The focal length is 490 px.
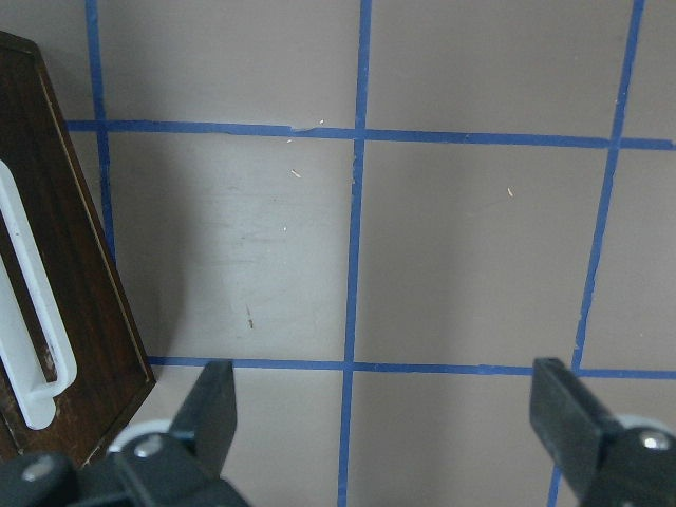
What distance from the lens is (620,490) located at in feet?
0.266

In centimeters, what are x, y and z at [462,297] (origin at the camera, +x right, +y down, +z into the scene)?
(11.6, 4.6, 49.6)

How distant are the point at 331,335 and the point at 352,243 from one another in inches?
3.89

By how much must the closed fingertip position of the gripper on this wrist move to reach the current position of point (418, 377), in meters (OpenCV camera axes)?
(0.064, 0.094, 0.359)

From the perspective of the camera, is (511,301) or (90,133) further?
(511,301)

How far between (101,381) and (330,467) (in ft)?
0.855

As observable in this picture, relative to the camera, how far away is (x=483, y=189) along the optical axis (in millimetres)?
469

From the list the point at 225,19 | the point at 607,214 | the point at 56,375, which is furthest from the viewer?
the point at 607,214

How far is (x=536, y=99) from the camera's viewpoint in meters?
0.449

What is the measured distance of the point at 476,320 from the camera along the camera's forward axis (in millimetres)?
503

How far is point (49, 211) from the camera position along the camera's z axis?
399mm

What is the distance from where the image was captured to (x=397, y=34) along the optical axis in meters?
0.434

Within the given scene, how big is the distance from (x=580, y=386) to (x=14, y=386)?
334mm

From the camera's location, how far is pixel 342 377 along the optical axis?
517 millimetres

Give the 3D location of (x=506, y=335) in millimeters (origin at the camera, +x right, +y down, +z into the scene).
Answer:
(164, 86, 507)

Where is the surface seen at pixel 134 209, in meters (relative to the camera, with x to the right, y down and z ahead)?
(-0.202, -0.040, 0.471)

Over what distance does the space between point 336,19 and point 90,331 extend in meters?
0.341

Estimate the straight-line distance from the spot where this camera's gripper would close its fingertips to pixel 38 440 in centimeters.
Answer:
29.2

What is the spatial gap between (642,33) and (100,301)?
21.15 inches

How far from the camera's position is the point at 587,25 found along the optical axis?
0.433 meters

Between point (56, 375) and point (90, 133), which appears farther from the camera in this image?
point (90, 133)

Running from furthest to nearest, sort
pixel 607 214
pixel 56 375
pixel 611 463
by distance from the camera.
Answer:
pixel 607 214 > pixel 56 375 > pixel 611 463

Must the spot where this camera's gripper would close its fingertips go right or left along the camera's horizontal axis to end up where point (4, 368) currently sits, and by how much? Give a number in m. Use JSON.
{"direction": "left", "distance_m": 0.230}

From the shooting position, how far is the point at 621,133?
0.457 m

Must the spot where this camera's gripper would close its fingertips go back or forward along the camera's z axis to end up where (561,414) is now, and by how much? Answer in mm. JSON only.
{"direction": "back", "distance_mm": 35}

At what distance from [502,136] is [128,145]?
0.345 meters

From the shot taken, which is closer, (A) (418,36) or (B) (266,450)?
(A) (418,36)
